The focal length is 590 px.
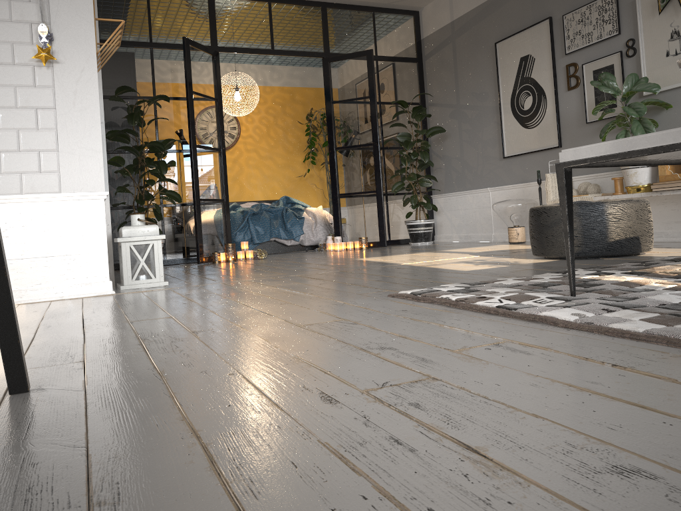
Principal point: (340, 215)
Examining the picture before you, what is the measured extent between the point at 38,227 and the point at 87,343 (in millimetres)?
1753

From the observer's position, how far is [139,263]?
146 inches

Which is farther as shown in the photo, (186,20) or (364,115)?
(364,115)

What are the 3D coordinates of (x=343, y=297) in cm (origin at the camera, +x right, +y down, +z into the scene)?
(1, 35, 248)

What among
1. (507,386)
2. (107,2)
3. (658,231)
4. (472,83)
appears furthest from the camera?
(472,83)

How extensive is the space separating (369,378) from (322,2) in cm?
658

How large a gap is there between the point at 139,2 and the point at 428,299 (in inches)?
213

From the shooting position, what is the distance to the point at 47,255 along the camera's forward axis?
3.30 metres

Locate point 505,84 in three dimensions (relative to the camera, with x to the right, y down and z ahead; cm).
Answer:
(173, -137, 617)

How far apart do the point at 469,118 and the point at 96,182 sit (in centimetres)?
456

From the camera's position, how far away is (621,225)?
344 centimetres

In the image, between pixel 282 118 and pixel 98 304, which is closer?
pixel 98 304

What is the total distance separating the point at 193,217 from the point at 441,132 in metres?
2.97

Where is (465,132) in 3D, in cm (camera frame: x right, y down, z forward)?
(147, -97, 688)

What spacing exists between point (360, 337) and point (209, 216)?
15.6 feet

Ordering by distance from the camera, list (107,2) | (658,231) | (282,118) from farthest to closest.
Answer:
(282,118)
(107,2)
(658,231)

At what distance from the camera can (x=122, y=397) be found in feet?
3.86

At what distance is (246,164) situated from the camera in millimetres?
9363

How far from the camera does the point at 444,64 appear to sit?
23.6 feet

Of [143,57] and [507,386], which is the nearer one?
[507,386]

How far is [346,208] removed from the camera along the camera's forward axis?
22.9 ft

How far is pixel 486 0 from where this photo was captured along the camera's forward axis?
6.40 m

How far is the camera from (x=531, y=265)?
335cm
